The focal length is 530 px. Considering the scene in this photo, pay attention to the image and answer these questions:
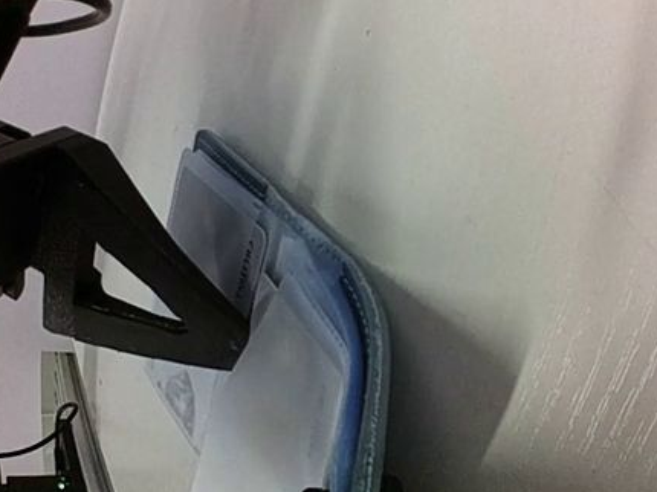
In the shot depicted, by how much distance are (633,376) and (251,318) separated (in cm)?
10.1

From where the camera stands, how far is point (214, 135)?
18.7 centimetres

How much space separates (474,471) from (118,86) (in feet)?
1.336

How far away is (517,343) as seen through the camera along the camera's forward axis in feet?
0.252

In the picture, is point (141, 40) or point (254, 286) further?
point (141, 40)

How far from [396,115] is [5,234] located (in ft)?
0.375

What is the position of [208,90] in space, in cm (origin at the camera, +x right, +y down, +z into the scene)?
(-4.8, -6.2, 20.1)

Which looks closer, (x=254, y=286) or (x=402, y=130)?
(x=402, y=130)

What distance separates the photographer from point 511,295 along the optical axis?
0.079m

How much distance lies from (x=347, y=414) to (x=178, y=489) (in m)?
0.159

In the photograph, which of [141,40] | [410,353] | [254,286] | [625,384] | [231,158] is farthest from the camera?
[141,40]

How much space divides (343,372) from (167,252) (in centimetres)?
6.4

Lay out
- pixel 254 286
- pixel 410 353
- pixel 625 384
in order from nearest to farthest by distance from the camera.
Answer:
pixel 625 384
pixel 410 353
pixel 254 286

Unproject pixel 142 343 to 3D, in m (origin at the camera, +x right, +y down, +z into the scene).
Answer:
(-0.057, 0.030, 0.152)

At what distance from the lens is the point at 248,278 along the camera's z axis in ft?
0.473

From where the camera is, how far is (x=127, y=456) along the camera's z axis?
293 millimetres

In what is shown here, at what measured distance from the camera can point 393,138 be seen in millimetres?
105

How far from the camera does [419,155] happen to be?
98 mm

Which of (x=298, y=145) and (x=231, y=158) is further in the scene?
(x=231, y=158)

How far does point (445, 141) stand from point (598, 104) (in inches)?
1.23

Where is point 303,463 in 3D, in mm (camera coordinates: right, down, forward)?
(-6, 49, 111)

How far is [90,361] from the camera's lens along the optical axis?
413 mm

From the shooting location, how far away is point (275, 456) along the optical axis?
0.121 m
